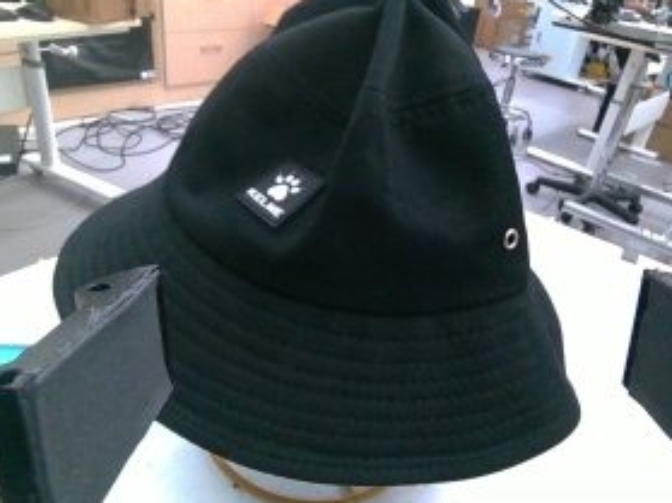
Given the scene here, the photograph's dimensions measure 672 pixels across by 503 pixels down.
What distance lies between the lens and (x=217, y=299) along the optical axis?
8.63 inches

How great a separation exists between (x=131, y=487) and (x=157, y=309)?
268 millimetres

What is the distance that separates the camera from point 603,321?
515 millimetres

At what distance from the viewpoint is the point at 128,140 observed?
7.846 ft

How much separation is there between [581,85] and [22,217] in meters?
4.33

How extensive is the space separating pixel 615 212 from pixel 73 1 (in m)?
2.12

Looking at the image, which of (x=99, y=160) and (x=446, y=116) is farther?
(x=99, y=160)

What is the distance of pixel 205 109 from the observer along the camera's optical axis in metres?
0.25

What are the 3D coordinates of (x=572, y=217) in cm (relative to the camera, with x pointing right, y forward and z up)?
(97.8, 214.3, 14.0)

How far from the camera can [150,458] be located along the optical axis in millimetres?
323

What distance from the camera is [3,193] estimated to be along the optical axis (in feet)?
6.06

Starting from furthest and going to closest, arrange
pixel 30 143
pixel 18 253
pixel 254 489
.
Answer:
pixel 30 143 > pixel 18 253 > pixel 254 489

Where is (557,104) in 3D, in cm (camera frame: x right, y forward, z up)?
(170.2, 398.8, 112.8)

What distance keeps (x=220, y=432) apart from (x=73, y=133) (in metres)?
2.54

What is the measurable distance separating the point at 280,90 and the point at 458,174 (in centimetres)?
8.8

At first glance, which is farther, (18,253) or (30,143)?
(30,143)

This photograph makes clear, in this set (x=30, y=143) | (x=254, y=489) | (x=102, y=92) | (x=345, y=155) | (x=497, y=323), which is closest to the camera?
(x=345, y=155)

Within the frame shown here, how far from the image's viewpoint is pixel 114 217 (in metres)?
0.27

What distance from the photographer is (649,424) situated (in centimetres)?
39.6

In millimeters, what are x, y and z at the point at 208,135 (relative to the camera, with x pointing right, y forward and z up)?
(-60, 247, 54)

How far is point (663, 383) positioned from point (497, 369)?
128 millimetres

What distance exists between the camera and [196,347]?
214 mm

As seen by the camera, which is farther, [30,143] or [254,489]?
[30,143]
